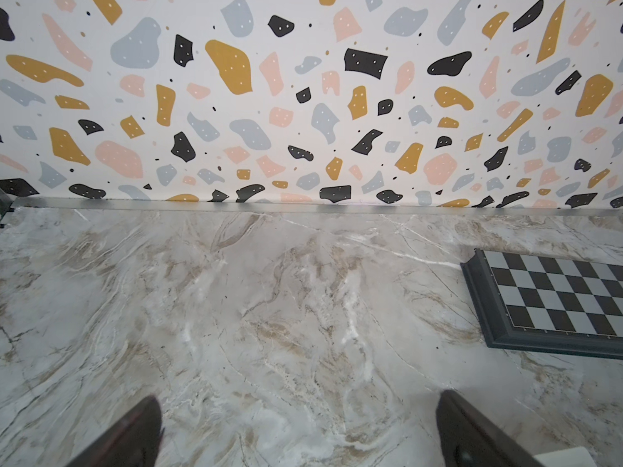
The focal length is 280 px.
I want to know the distance between the gripper fingertips and the black-and-grey checkerboard seen at 550,304. In inches, please. Answer in JSON.
=> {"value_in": 16.6}
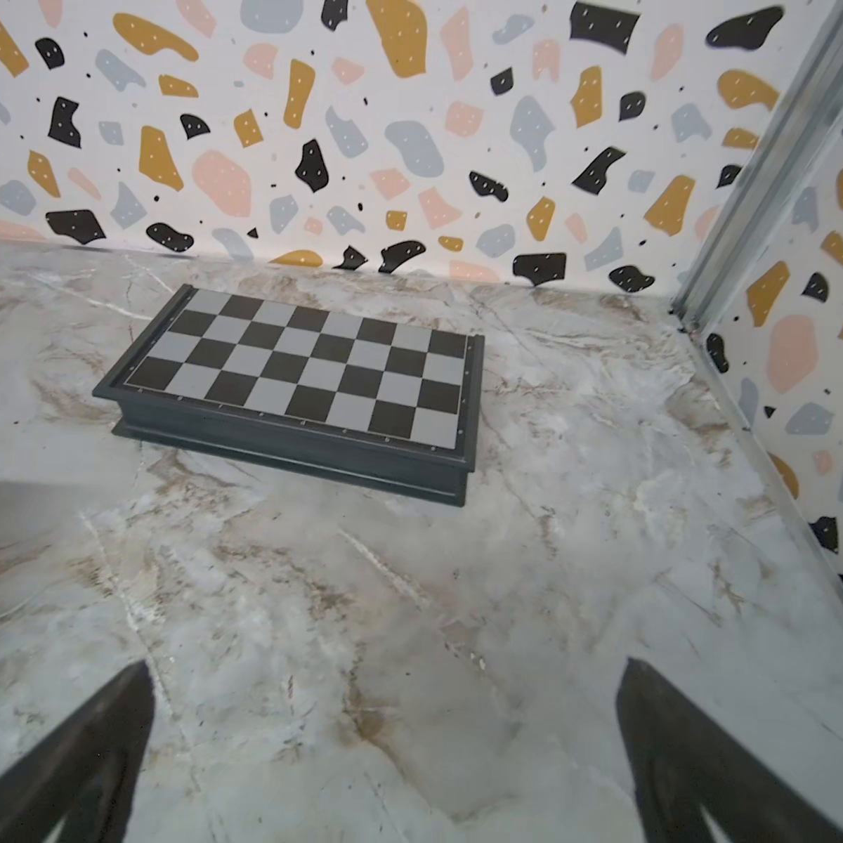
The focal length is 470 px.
I want to know the distance between the gripper fingertips and the black-and-grey checkerboard seen at 310,364. In inches, please. Answer in JSON.
=> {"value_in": 10.2}
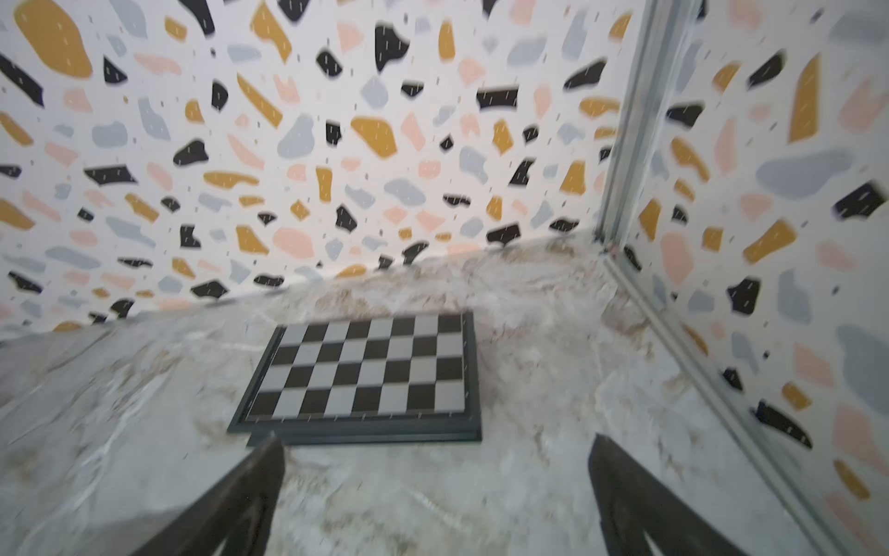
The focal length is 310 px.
I want to know the distance between the gripper fingertips and the black-and-grey checkerboard seen at 344,377. In inches, please. Answer in JSON.
=> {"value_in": 10.1}
